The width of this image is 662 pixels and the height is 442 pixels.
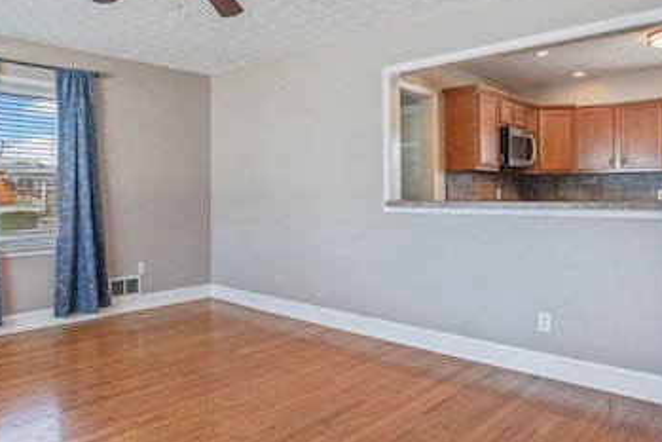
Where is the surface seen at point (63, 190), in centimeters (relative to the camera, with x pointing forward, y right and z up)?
(437, -240, 27)

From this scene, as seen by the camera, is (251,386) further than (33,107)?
No

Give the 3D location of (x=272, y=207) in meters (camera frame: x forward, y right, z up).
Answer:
(5.28, -0.62, 0.14)

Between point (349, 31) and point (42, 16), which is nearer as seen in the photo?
point (42, 16)

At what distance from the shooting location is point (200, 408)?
2.90m

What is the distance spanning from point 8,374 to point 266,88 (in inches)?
136

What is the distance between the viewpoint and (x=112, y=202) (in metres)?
4.87

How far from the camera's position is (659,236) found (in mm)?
3444

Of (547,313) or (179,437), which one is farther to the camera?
(547,313)

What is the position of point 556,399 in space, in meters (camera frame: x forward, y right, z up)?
(3.40, 1.24, -1.01)

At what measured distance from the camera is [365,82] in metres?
4.53

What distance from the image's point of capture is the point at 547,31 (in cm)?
360

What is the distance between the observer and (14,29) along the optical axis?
3795 millimetres

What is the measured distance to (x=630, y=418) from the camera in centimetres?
318

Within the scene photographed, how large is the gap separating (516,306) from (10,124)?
13.8 ft

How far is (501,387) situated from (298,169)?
2.52 m

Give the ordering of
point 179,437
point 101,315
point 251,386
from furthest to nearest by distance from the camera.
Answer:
1. point 101,315
2. point 251,386
3. point 179,437

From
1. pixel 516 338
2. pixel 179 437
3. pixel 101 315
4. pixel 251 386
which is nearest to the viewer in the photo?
pixel 179 437

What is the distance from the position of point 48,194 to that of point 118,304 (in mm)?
1266

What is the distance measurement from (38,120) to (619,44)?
5.23m

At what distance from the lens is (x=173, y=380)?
130 inches

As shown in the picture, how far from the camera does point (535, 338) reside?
3861 millimetres

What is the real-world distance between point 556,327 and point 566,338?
0.27 ft
